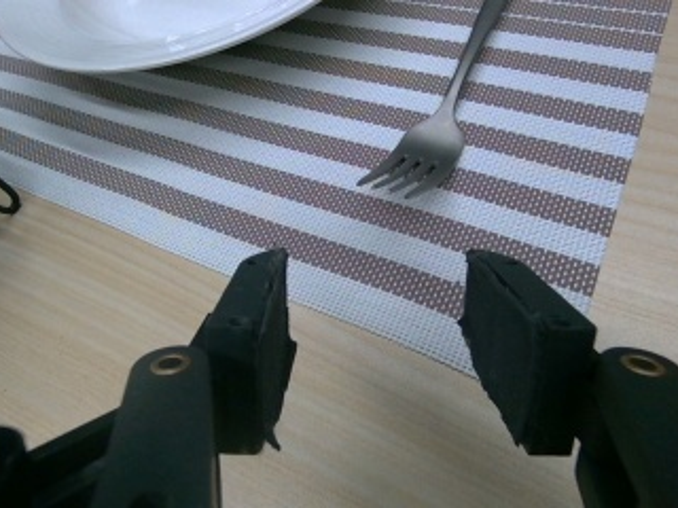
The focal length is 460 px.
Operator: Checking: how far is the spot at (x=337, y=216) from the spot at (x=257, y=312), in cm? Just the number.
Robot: 10.0
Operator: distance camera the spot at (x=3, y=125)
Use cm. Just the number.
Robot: 23.3
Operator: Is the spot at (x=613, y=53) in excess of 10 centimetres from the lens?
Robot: Yes
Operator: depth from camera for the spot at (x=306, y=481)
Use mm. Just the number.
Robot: 129
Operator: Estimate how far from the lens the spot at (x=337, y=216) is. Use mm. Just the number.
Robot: 171
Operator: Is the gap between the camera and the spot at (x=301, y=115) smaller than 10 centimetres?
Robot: No
